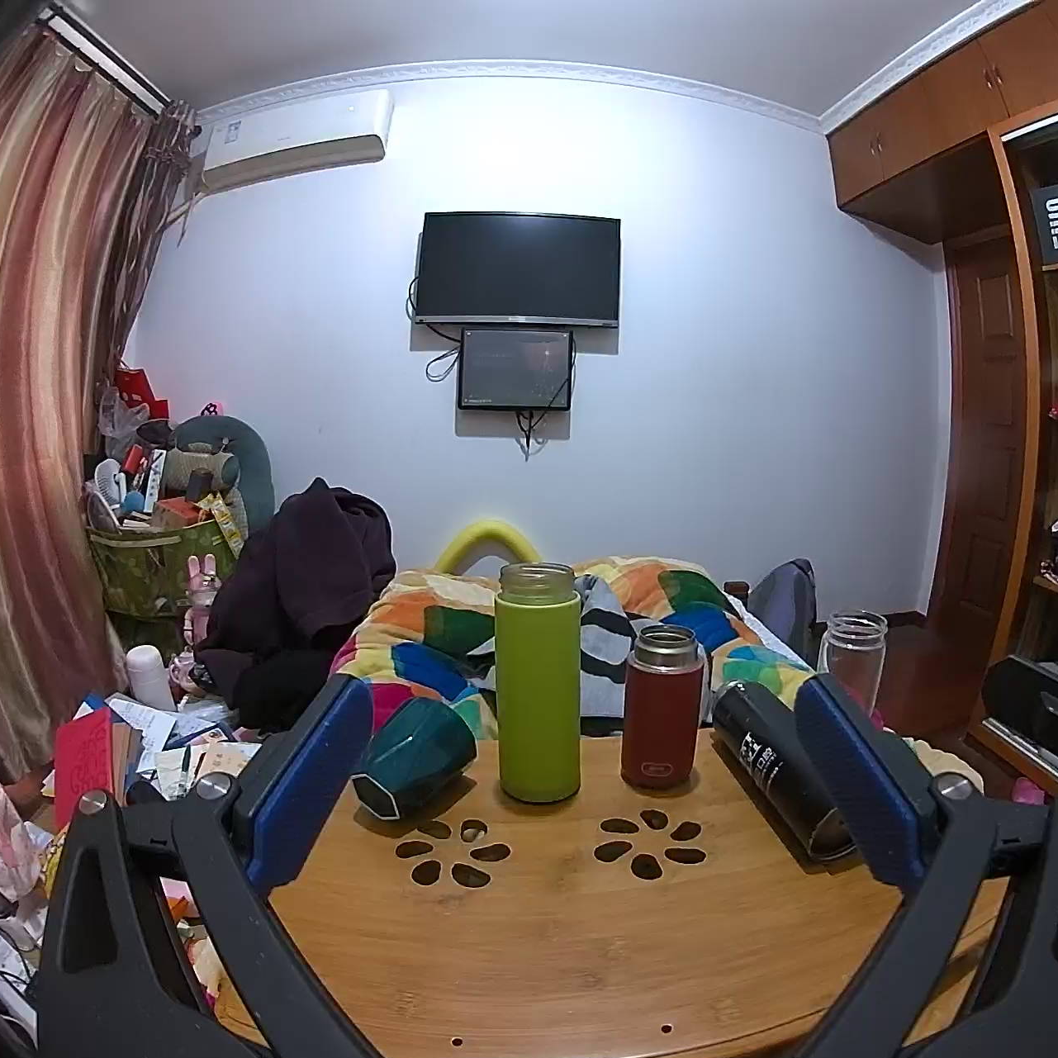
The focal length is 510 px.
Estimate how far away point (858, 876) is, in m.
0.244
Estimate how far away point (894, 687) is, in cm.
172.7
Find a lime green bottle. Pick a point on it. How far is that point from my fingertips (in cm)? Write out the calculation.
Where the fingertips would meet: pixel (584, 665), depth: about 13.1 cm
Lime green bottle: pixel (536, 609), depth: about 33.6 cm
Ahead = object depth - fingertip depth = 33.6 - 13.1 = 20.5 cm
Right of the fingertips: about -3.3 cm
Down from the fingertips: about 1.6 cm
Straight-line distance = sqrt(ahead^2 + right^2 + down^2) = sqrt(20.5^2 + (-3.3)^2 + 1.6^2) = 20.8 cm
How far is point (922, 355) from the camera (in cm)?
203.8
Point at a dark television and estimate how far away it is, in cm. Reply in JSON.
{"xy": [486, 266], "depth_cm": 163.8}
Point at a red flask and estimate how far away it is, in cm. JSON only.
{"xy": [665, 669], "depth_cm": 36.3}
